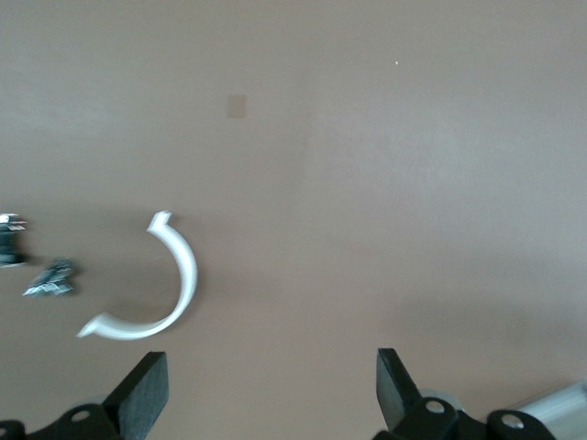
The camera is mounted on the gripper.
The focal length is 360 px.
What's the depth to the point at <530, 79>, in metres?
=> 0.474 m
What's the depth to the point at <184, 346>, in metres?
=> 0.499 m
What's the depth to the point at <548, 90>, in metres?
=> 0.477 m
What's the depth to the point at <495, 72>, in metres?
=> 0.471 m
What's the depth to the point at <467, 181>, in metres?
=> 0.488 m
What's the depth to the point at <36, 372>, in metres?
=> 0.493 m
